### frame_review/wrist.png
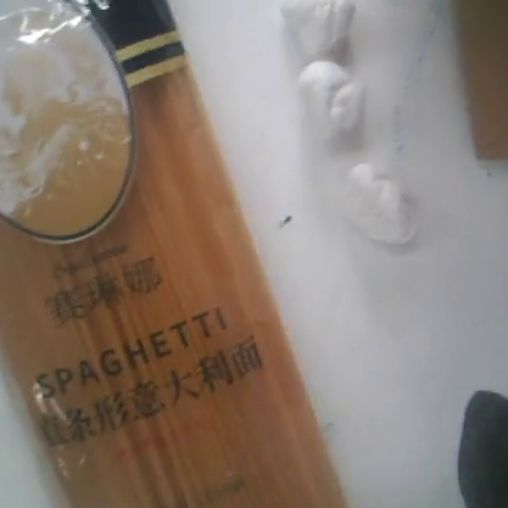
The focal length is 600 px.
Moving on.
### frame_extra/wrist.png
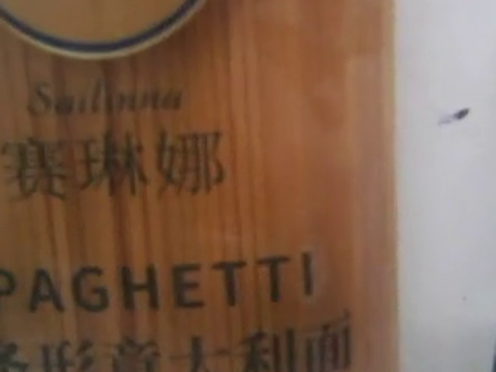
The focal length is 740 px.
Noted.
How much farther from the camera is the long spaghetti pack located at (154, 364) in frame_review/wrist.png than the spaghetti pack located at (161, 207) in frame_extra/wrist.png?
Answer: 0.064 m.
